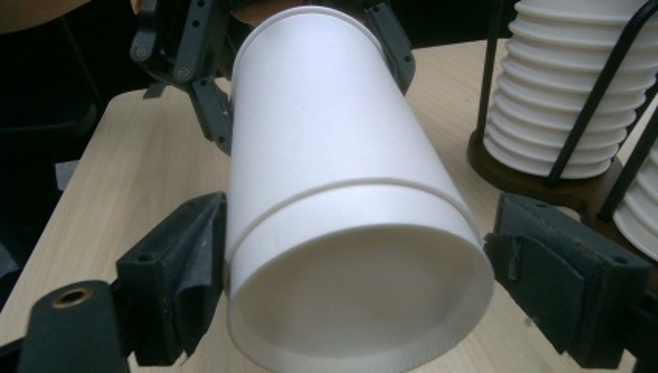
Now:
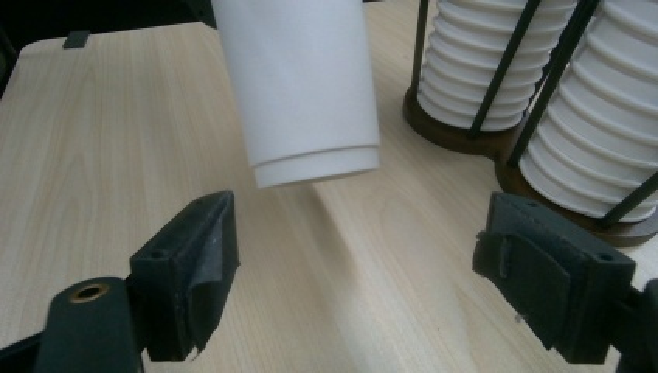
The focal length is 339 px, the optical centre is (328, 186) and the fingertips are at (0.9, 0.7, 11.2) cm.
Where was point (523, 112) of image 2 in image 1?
[612, 158]
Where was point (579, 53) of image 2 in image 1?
out of view
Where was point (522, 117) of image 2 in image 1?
[610, 163]
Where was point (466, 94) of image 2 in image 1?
[542, 138]
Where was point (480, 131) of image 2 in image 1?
[560, 178]
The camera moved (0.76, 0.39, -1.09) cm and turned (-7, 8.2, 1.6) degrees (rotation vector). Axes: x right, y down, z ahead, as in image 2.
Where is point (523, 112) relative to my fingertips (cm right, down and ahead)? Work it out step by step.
Same point in image 1: (612, 158)
Lens distortion: small
With the camera's turn undone = (612, 158) rotated by (7, -8.2, -1.6) degrees = (541, 114)
Shift in x = 541 - 523 = 18 px
Pixels from centre = 541 - 328 = 213 px
Depth = (focal length × move right - pixels from centre × move ahead) / shift = (339 × 0.76 - 213 × (-1.09)) / 18 = (257.64 - (-232.17)) / 18 = 489.81 / 18 = 27.2 cm
Right of the camera ≈ 15.8 cm
Down from the camera ≈ -6.0 cm
Offset = (right, down, depth) - fingertips = (15.8, -6.0, 27.2) - (0.9, 0.7, 11.2) = (14.9, -6.7, 16.0) cm
Would the fingertips close on that exact spot? no
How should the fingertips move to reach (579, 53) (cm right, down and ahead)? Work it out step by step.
Same point in image 1: out of view, so can't triangulate
Estimated depth ≈ 18.3 cm
Right of the camera ≈ 13.7 cm
Down from the camera ≈ -7.3 cm
Offset = (right, down, depth) - fingertips = (13.7, -7.3, 18.3) - (0.9, 0.7, 11.2) = (12.8, -8.0, 7.1) cm
Would the fingertips close on that exact spot? no
